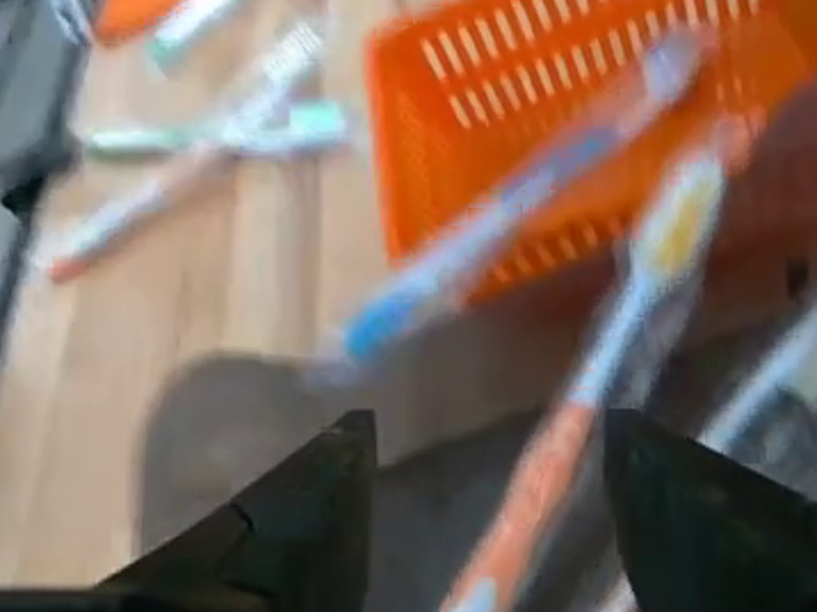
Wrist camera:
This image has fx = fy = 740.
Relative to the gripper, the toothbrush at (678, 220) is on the right.
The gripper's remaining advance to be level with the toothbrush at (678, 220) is 7 cm.
